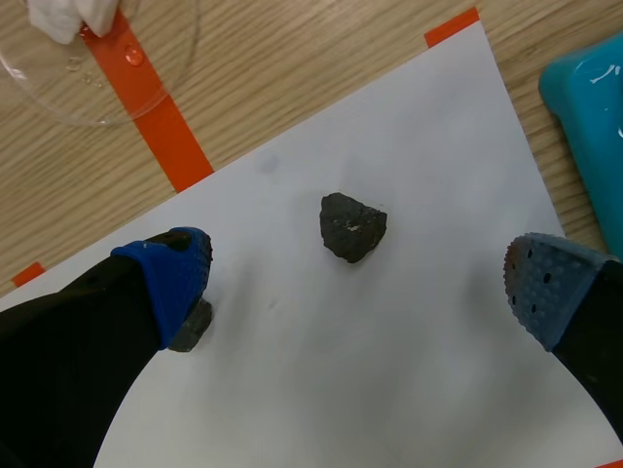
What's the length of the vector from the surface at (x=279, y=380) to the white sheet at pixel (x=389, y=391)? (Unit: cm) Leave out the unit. 5.3
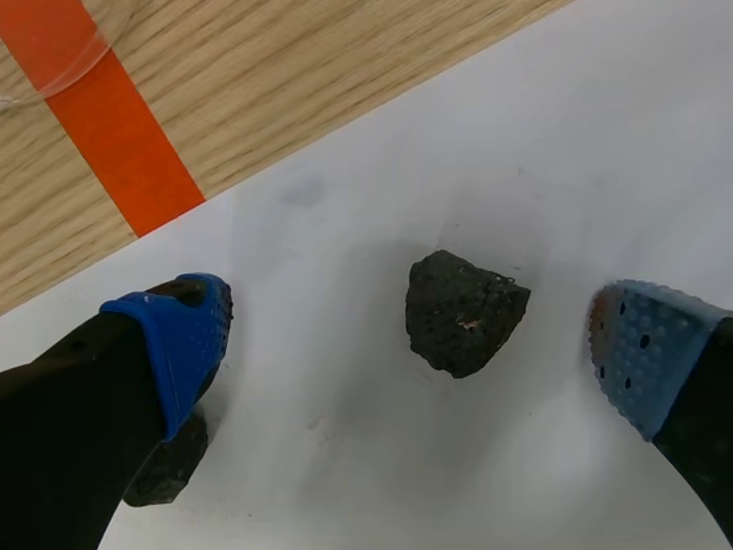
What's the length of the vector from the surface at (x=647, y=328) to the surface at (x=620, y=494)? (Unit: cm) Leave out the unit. 6.1
